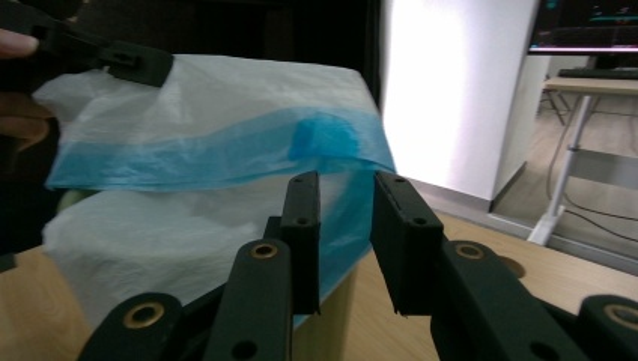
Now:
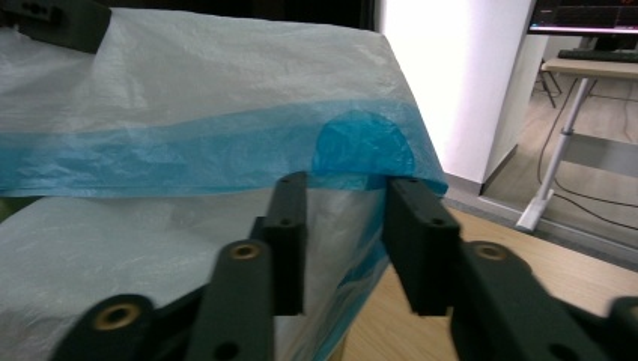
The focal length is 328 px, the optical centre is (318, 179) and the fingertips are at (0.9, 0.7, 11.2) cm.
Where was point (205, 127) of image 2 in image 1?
[230, 134]
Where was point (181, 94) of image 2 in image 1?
[211, 110]
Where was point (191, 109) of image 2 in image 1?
[220, 121]
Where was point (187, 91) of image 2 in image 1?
[216, 107]
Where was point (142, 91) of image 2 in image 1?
[190, 110]
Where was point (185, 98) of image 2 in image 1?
[215, 113]
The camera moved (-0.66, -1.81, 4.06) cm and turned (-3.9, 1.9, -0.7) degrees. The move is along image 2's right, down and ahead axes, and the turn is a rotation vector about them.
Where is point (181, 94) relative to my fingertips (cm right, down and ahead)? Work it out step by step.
Same point in image 1: (211, 110)
Lens distortion: small
With the camera's turn undone = (211, 110) rotated by (3.9, -1.9, 0.7) degrees = (198, 84)
Shift in x = 198 - 181 = 17 px
Pixels from centre = 198 - 318 = -120 px
Depth = (focal length * move right - pixels from centre * move ahead) / shift = (328 * (-0.66) - (-120) * 4.06) / 17 = (-216.48 - (-487.2)) / 17 = 270.72 / 17 = 15.9 cm
Right of the camera = (x - centre x) * depth / focal length = (181 - 318) * 15.9 / 328 = -6.6 cm
Down from the camera = (y - centre y) * depth / focal length = (94 - 179) * 15.9 / 328 = -4.1 cm
From the fingertips = (right, down, depth) - fingertips = (-6.6, -4.1, 15.9) - (0.9, 0.7, 11.2) = (-7.5, -4.8, 4.7) cm
Between the fingers? no
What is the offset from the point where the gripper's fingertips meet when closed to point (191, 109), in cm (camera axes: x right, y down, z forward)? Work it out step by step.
Same point in image 1: (220, 121)
Lens distortion: small
With the camera's turn undone = (220, 121) rotated by (3.9, -1.9, 0.7) degrees = (207, 96)
Shift in x = 207 - 191 = 16 px
Pixels from centre = 207 - 318 = -111 px
Depth = (focal length * move right - pixels from centre * move ahead) / shift = (328 * (-0.66) - (-111) * 4.06) / 16 = (-216.48 - (-450.66)) / 16 = 234.18 / 16 = 14.6 cm
Right of the camera = (x - centre x) * depth / focal length = (191 - 318) * 14.6 / 328 = -5.7 cm
Down from the camera = (y - centre y) * depth / focal length = (109 - 179) * 14.6 / 328 = -3.1 cm
From the fingertips = (right, down, depth) - fingertips = (-5.7, -3.1, 14.6) - (0.9, 0.7, 11.2) = (-6.6, -3.8, 3.4) cm
Between the fingers? no
